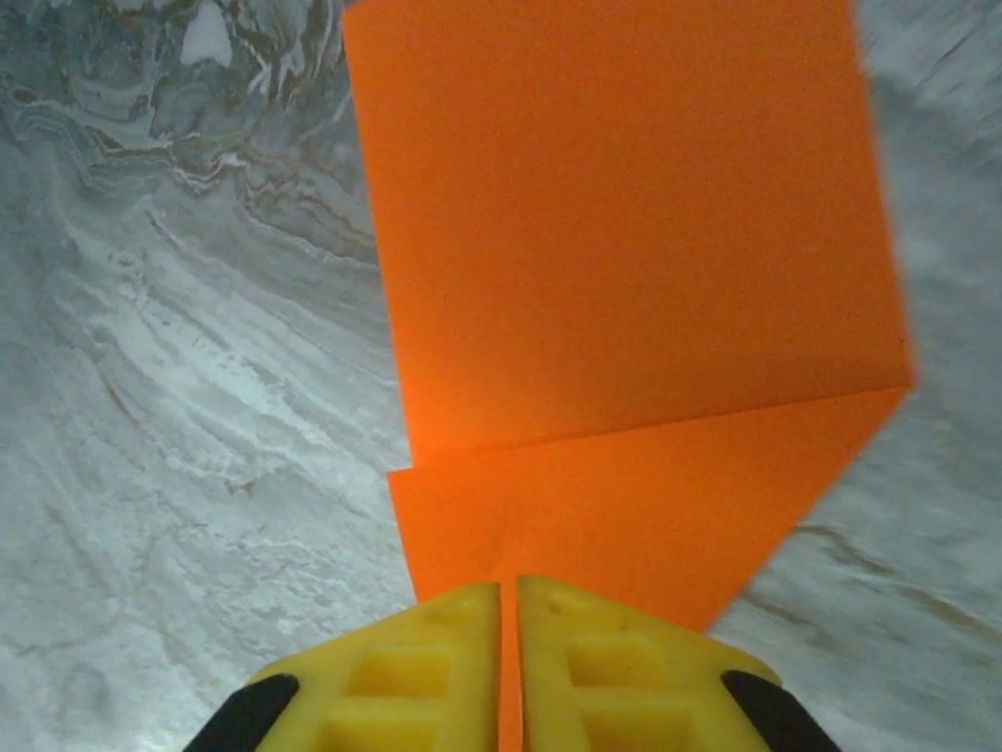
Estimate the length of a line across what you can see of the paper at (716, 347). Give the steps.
Physical span ~ 10.0 cm
Edge pixels: (401, 380), (904, 328)
Apparent span = sqrt((904 - 401)**2 + (380 - 328)**2) = 506 px
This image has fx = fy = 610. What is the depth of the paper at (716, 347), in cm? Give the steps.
Depth = focal length * physical span / apparent span = 610 * 10.0 / 506 = 12.1 cm
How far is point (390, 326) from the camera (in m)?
0.146
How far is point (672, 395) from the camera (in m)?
0.116
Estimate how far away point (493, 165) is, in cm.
13.2
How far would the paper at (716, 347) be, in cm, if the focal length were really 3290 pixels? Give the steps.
Depth = focal length * physical span / apparent span = 3290 * 10.0 / 506 = 65.0 cm
